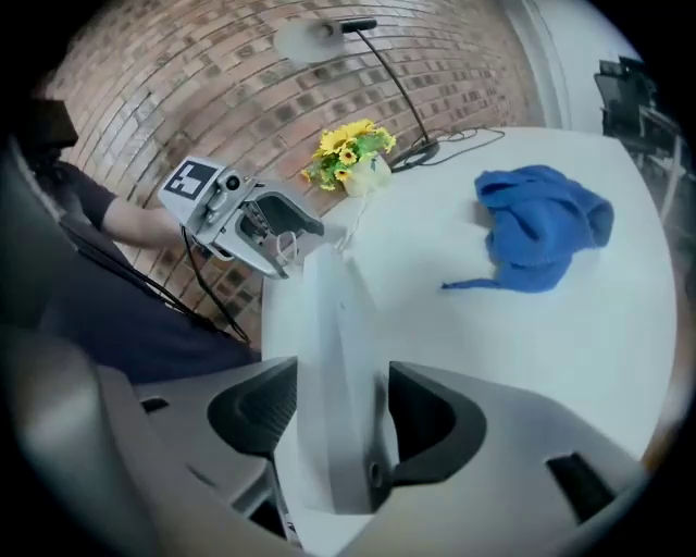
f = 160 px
From the camera, how far is pixel (222, 226)?
1) 7.2 centimetres
2) 68.0 centimetres
3) 15.3 centimetres
4) 32.2 centimetres
Answer:
3)
Tell me the distance from the viewpoint to pixel (367, 267).
1) 30.7 centimetres
2) 19.8 centimetres
Answer:
2)
What's the depth to pixel (396, 262)?
1) 24.8 centimetres
2) 17.5 centimetres
3) 12.4 centimetres
Answer:
2)
distance from camera to pixel (315, 242)?
1) 52.0 centimetres
2) 34.8 centimetres
3) 23.3 centimetres
Answer:
2)
